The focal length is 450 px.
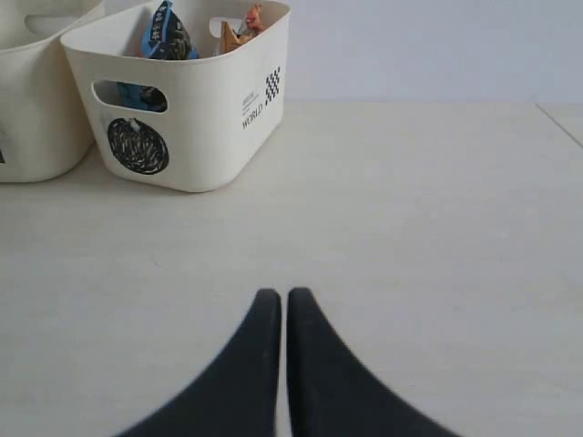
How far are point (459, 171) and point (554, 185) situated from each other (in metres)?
0.10

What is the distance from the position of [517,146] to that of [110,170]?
477mm

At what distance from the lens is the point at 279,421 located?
27.1cm

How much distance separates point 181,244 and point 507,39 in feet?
1.66

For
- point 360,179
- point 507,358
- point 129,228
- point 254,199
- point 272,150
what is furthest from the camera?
point 272,150

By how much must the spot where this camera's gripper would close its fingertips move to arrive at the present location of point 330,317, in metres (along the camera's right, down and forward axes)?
(0.031, 0.057, 0.218)

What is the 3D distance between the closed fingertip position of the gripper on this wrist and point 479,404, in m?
0.22

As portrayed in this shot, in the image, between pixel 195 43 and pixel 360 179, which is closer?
pixel 360 179

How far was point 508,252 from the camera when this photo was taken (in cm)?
39.7

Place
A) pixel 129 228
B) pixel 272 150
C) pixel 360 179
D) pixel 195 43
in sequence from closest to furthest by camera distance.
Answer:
pixel 129 228 → pixel 360 179 → pixel 272 150 → pixel 195 43

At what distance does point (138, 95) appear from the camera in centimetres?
46.5

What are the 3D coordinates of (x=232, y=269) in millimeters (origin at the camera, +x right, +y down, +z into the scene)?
(-48, 59, 378)

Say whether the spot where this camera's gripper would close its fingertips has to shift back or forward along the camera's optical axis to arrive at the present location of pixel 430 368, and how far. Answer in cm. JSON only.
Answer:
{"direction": "forward", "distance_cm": 18.3}

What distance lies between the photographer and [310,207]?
451mm

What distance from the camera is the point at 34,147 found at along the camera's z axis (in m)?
0.46

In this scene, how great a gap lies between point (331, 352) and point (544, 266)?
1.196ft

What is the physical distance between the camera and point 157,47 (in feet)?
1.60

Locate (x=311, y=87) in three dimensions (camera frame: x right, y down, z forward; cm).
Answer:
(3.0, -16.3, 65.7)

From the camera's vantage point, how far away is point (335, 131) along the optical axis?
1.921ft

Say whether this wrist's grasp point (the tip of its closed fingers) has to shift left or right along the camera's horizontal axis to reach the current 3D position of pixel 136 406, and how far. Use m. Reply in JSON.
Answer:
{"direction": "left", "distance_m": 0.095}

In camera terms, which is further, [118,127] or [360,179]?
[360,179]

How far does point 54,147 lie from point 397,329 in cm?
38.2

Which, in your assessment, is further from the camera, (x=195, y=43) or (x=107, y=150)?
(x=195, y=43)

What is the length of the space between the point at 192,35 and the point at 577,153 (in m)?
0.50

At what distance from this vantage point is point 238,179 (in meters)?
0.49

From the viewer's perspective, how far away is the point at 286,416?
27.3cm

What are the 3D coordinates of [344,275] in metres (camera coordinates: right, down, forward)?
(0.045, 0.063, 0.373)
